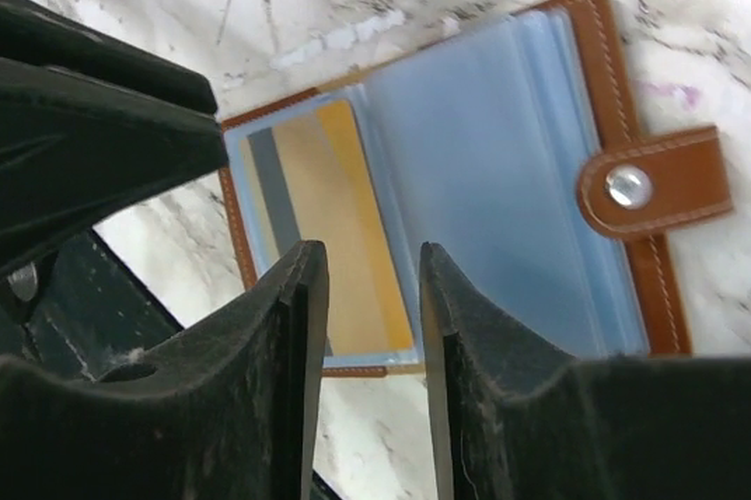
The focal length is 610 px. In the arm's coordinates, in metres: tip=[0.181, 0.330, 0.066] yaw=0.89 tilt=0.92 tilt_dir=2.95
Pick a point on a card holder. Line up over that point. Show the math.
Card holder: at (474, 149)
Going straight down, the gripper lands at: (455, 226)
Gap right in the image: about 0.007 m
Gap up in the image: about 0.023 m
Image right, in the arm's axes = (cos(yaw), sin(yaw)) = (cos(0.89), sin(0.89)) = (0.629, 0.777)
Image up, in the arm's axes = (-sin(yaw), cos(yaw)) = (-0.777, 0.629)
Move = gap right * image right + gap up * image up = 0.007 * (0.629, 0.777) + 0.023 * (-0.777, 0.629) = (-0.013, 0.020) m
New position = tip + move = (0.181, 0.330) + (-0.013, 0.020) = (0.168, 0.350) m
Length of the move = sqrt((-0.013)^2 + 0.020^2) = 0.024 m
Already lined up (within 0.02 m)? 0.024 >= 0.02, so no
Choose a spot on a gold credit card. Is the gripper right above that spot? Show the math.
Gold credit card: at (304, 165)
Going straight down, the gripper lands at: (455, 226)
Gap right in the image: about -0.056 m
Gap up in the image: about 0.017 m
Image right, in the arm's axes = (cos(yaw), sin(yaw)) = (cos(0.89), sin(0.89)) = (0.629, 0.777)
Image up, in the arm's axes = (-sin(yaw), cos(yaw)) = (-0.777, 0.629)
Move = gap right * image right + gap up * image up = -0.056 * (0.629, 0.777) + 0.017 * (-0.777, 0.629) = (-0.048, -0.033) m
New position = tip + move = (0.181, 0.330) + (-0.048, -0.033) = (0.133, 0.297) m
Length of the move = sqrt((-0.048)^2 + (-0.033)^2) = 0.058 m
Lined up (within 0.02 m)? 0.058 >= 0.02, so no
